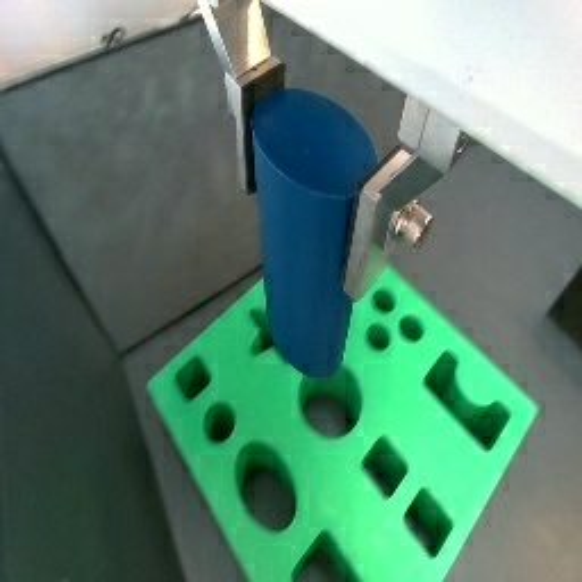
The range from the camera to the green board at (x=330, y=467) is 27 cm.
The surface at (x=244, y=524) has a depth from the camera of 25 cm.
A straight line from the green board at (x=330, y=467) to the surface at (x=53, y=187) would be 32 cm long.
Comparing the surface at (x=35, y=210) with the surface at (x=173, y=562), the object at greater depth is the surface at (x=35, y=210).
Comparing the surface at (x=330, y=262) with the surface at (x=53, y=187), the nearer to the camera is the surface at (x=330, y=262).
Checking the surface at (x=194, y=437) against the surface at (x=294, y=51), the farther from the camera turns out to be the surface at (x=294, y=51).
